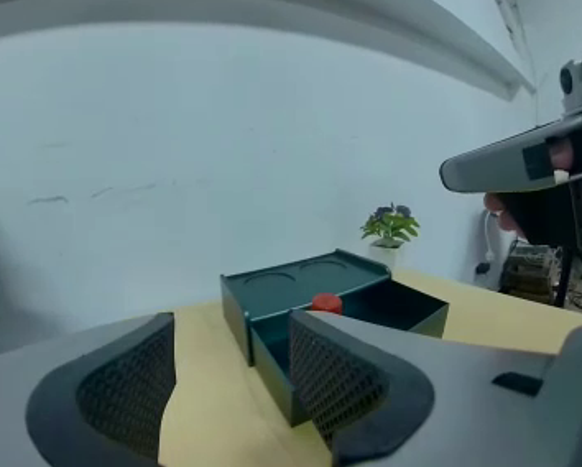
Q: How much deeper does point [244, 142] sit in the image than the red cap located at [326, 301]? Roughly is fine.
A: roughly 8 inches
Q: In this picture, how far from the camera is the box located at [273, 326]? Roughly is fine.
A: roughly 13 inches
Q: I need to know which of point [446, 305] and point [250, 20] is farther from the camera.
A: point [250, 20]
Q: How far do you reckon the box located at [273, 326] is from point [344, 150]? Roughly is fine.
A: roughly 19 inches
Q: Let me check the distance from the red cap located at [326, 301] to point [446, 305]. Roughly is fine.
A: roughly 7 inches
